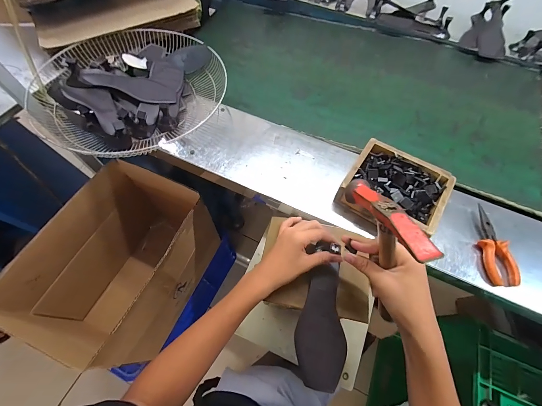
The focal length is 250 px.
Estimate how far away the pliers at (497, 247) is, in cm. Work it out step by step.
Edge pixels: (478, 204), (510, 286)
True size across the line of sight ≈ 16.7 cm
Apparent size = √((510 − 478)² + (286 − 204)²) = 88 px
Depth = focal length × true size / apparent size = 250 × 16.7 / 88 = 47.4 cm
